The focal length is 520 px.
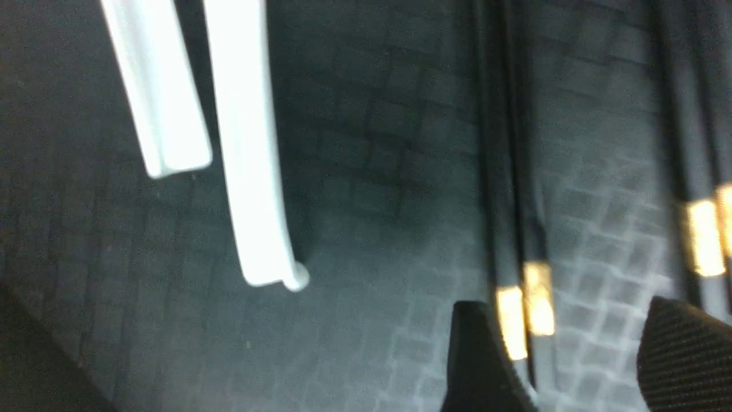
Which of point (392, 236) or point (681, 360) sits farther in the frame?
point (392, 236)

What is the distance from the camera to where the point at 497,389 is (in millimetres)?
86

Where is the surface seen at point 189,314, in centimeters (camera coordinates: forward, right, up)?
(14.8, -5.1, -2.9)

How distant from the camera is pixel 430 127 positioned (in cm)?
14.0

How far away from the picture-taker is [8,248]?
0.141 meters

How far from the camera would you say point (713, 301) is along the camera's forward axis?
0.153 metres

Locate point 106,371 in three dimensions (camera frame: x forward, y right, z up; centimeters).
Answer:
(15.1, -7.6, -4.6)

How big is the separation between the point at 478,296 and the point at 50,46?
0.132 meters

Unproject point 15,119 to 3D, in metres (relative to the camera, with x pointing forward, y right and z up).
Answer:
(0.134, -0.091, 0.024)

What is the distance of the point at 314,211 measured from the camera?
143 mm

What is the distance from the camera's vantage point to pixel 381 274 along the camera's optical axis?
0.486 ft

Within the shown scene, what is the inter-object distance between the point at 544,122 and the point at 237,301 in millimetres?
99

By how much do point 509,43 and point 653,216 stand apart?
65mm

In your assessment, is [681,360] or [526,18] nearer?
[681,360]

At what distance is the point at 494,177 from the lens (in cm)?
14.4

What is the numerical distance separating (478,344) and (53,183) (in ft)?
0.382

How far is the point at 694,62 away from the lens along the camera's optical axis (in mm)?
138

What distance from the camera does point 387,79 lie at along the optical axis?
0.136 metres

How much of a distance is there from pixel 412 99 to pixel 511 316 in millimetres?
70
